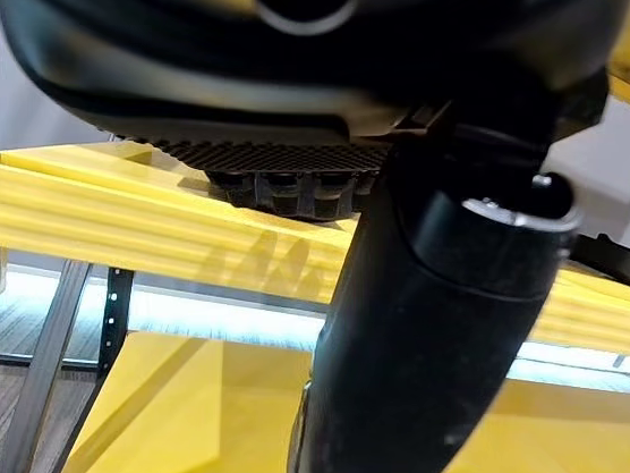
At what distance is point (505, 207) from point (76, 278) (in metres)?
0.57

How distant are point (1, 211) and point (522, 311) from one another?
0.26 meters

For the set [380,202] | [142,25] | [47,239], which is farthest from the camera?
[47,239]

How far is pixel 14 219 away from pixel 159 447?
35.2 centimetres

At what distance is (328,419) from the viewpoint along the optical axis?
0.07m

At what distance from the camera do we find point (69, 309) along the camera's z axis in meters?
0.47

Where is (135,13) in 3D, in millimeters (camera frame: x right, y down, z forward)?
(-22, -28, 42)

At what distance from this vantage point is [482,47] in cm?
4.6

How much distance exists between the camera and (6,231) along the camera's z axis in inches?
7.95

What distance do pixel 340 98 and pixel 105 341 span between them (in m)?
0.92

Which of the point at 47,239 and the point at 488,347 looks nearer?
the point at 488,347

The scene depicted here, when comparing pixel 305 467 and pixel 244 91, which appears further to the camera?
pixel 305 467

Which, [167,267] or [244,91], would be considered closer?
[244,91]

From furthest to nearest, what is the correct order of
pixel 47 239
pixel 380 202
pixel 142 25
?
pixel 47 239 → pixel 380 202 → pixel 142 25

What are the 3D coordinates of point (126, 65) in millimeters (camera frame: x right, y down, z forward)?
(-26, -24, 48)

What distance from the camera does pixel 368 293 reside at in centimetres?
6.4

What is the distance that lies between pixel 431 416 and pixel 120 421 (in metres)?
0.54

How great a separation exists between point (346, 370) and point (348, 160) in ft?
0.14

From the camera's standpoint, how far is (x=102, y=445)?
0.42 metres

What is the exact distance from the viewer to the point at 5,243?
20.5 cm

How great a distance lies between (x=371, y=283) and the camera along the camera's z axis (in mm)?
64

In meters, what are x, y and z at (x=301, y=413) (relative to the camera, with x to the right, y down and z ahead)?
(-0.003, 0.045, 0.086)

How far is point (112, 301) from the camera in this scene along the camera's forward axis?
77.8 centimetres
